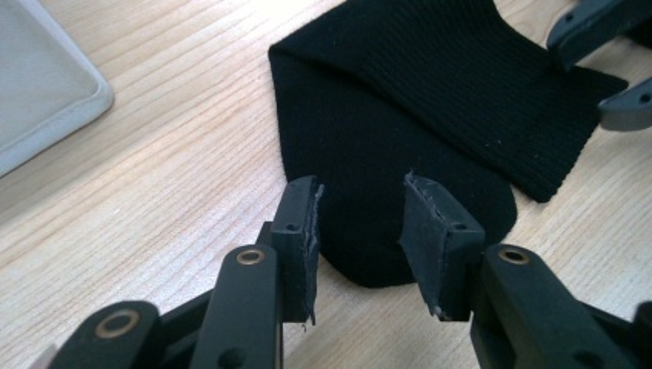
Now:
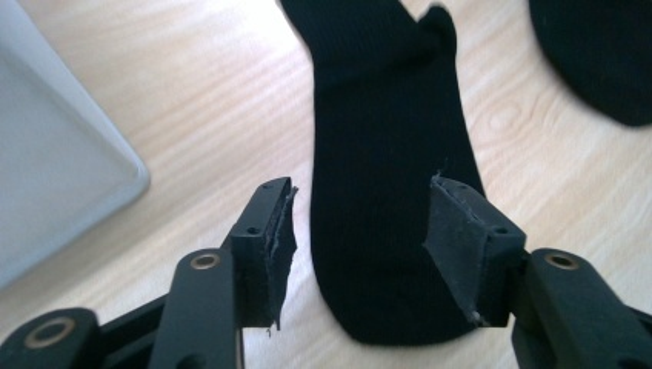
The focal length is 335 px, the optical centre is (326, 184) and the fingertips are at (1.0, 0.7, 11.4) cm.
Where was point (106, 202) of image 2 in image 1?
[62, 118]
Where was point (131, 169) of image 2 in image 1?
[90, 83]
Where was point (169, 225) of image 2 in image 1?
[136, 147]
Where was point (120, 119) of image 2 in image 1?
[79, 34]
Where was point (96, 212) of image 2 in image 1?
[50, 130]
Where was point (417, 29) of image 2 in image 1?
out of view
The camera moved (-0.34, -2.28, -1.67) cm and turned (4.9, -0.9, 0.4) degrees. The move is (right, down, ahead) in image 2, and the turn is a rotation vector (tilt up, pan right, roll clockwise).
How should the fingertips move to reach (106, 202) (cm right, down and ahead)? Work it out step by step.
In image 1: (62, 118)
Lens distortion: small
Without the rotation = (62, 118) rotated by (-4.9, 0.9, -0.4) degrees = (73, 150)
Parallax in y = 150 - 202 = -52 px
Pixels from centre = 150 - 184 = -34 px
Depth = (focal length * move down - pixels from centre * move ahead) / parallax = (335 * (-2.28) - (-34) * (-1.67)) / (-52) = (-763.8 - 56.78) / (-52) = -820.58 / (-52) = 15.8 cm
Right of the camera = (x - centre x) * depth / focal length = (106 - 326) * 15.8 / 335 = -10.4 cm
Down from the camera = (y - centre y) * depth / focal length = (202 - 184) * 15.8 / 335 = 0.8 cm
From the fingertips = (right, down, depth) - fingertips = (-10.4, 0.8, 15.8) - (1.0, 0.7, 11.4) = (-11.4, 0.1, 4.4) cm
If I closed now, would that point be between the fingertips? no
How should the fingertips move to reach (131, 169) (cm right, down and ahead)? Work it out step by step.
In image 1: (90, 83)
Lens distortion: small
Without the rotation = (90, 83) rotated by (-4.9, 0.9, -0.4) degrees = (102, 116)
Parallax in y = 116 - 169 = -53 px
Pixels from centre = 116 - 184 = -68 px
Depth = (focal length * move down - pixels from centre * move ahead) / parallax = (335 * (-2.28) - (-68) * (-1.67)) / (-53) = (-763.8 - 113.56) / (-53) = -877.36 / (-53) = 16.6 cm
Right of the camera = (x - centre x) * depth / focal length = (131 - 326) * 16.6 / 335 = -9.7 cm
Down from the camera = (y - centre y) * depth / focal length = (169 - 184) * 16.6 / 335 = -0.7 cm
From the fingertips = (right, down, depth) - fingertips = (-9.7, -0.7, 16.6) - (1.0, 0.7, 11.4) = (-10.7, -1.4, 5.2) cm
If I closed now, would that point be between the fingertips? no
